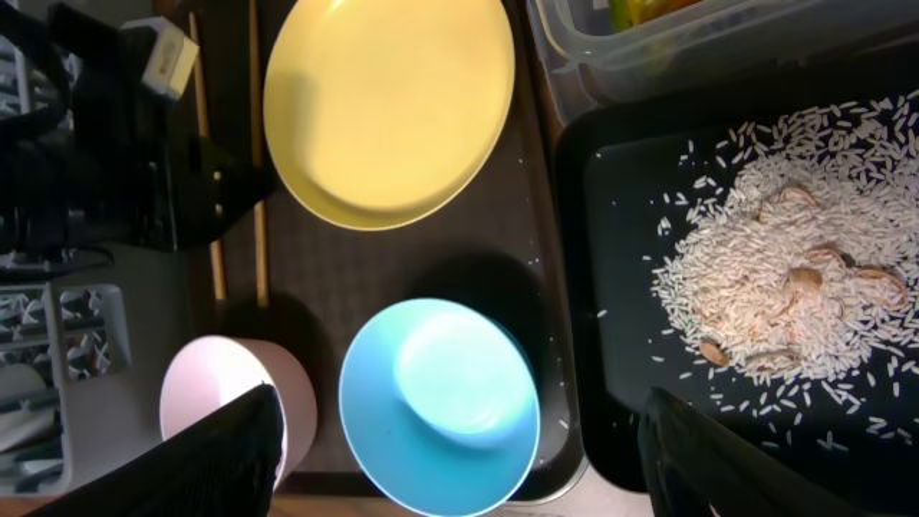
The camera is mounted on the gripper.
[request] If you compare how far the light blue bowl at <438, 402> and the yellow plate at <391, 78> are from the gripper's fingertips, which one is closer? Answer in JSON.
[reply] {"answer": "light blue bowl"}
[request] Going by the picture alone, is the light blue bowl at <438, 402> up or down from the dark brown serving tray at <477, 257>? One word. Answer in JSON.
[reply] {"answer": "down"}
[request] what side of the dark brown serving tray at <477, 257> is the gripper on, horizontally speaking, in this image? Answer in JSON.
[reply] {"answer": "left"}
